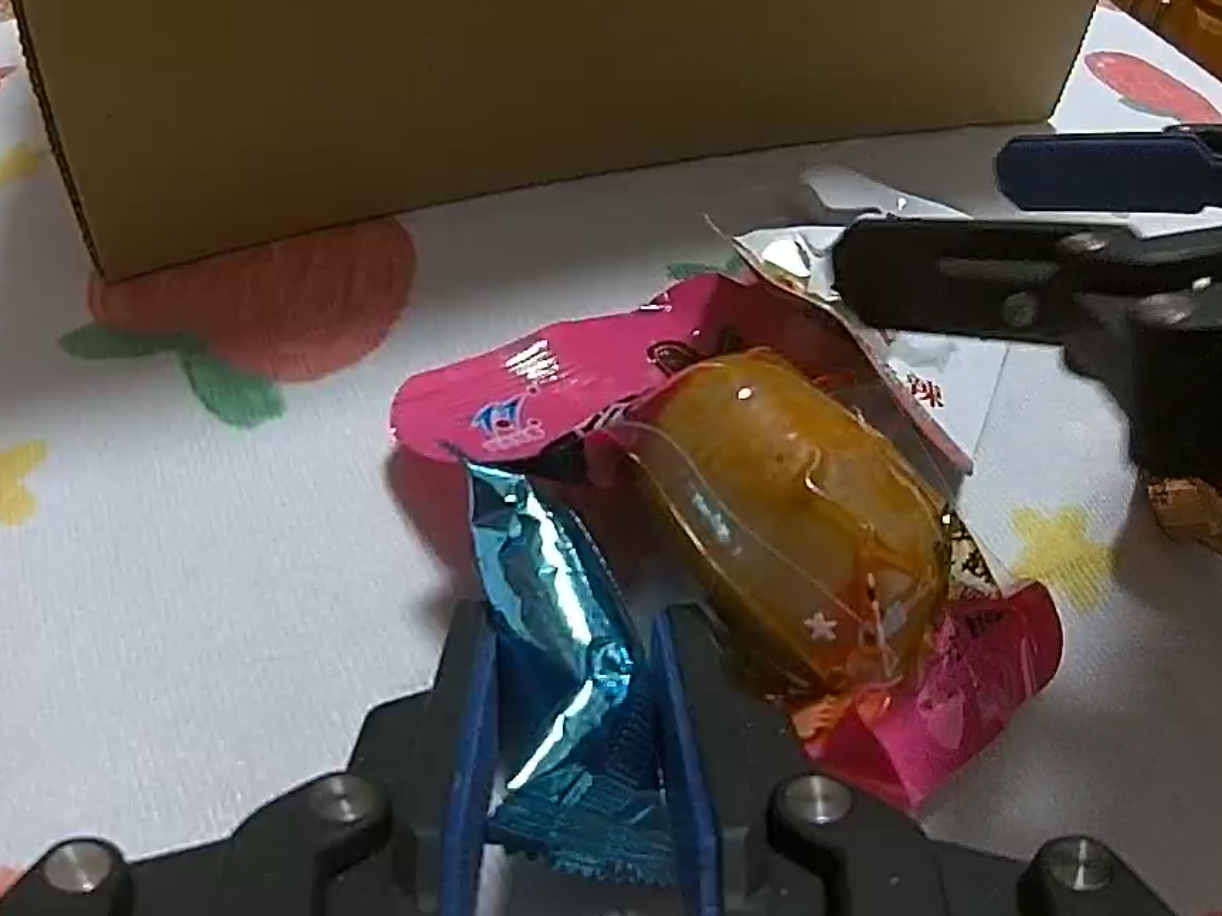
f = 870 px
Given the orange snack at column 814, row 539 and the pink packet at column 499, row 404, the farther one from the lens is the pink packet.
The real width of the orange snack at column 814, row 539 is roughly 32 millimeters.
The pink packet at column 499, row 404 and the orange snack at column 814, row 539 are 58 millimeters apart.
From the lens, the blue foil candy is about 94 millimeters away.
